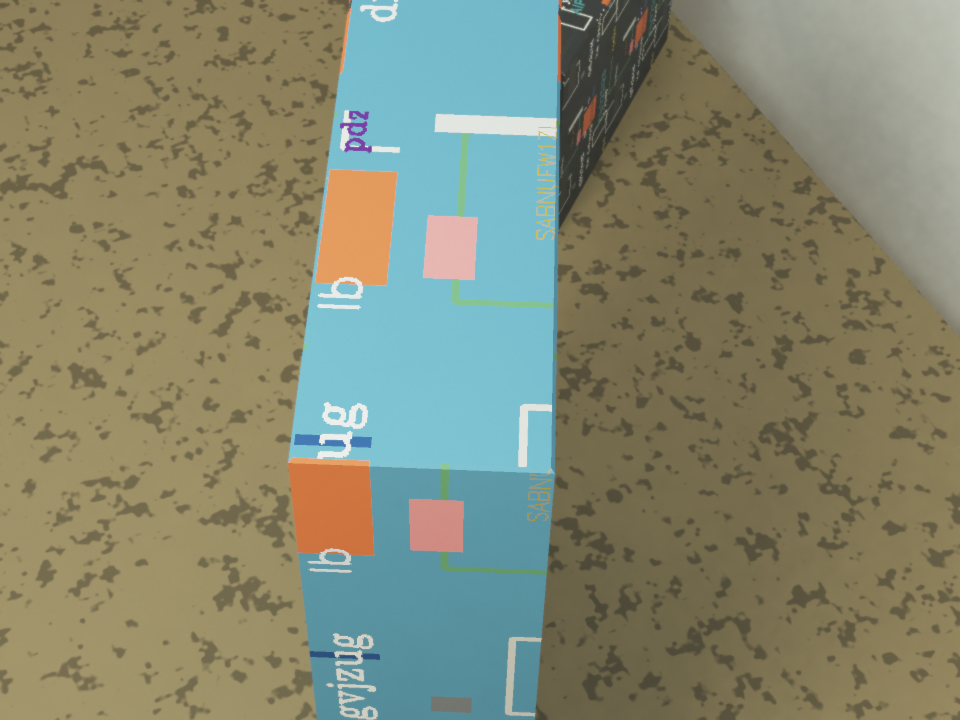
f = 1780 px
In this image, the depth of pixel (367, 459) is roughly 35.3 centimeters.
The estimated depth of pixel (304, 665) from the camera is 68.4 centimeters.
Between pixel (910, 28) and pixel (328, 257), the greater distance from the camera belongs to pixel (910, 28).
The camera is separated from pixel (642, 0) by 84.0 centimeters.
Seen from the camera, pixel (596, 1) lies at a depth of 78.1 centimeters.
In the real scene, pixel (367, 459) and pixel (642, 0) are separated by 53.2 centimeters, point to point.
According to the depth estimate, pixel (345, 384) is 36.5 centimeters from the camera.
